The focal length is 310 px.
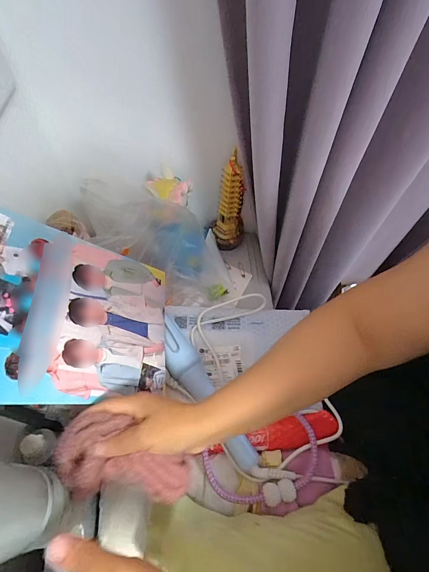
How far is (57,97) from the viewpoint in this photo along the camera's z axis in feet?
1.609

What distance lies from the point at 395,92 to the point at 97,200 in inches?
16.69

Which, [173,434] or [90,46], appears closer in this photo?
[173,434]

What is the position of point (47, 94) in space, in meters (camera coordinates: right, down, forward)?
(-0.258, -0.297, 0.483)

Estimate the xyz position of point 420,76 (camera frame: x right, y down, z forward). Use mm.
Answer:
(227, -230, 343)

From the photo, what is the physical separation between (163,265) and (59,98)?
0.310 metres

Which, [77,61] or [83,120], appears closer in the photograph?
[77,61]

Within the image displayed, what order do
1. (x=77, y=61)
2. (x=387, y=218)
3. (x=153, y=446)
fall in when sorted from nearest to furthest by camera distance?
(x=153, y=446), (x=77, y=61), (x=387, y=218)

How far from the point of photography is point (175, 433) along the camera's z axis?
1.045 ft

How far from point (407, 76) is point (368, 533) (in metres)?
0.512

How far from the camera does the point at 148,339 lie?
1.471ft

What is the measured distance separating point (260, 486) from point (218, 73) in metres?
0.570

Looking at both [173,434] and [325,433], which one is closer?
[173,434]

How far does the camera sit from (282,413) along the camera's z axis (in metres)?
0.340

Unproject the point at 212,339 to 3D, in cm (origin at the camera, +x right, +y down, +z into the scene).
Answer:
(-0.4, 9.2, 54.2)

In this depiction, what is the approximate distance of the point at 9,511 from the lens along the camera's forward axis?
26.5 centimetres

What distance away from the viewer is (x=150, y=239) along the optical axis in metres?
0.549

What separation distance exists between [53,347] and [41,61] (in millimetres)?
393

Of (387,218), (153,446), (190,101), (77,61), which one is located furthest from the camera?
(387,218)

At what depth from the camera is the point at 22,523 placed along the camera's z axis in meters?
0.277

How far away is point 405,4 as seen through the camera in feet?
0.912

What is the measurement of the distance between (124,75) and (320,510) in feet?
2.071

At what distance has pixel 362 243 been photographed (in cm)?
63.2
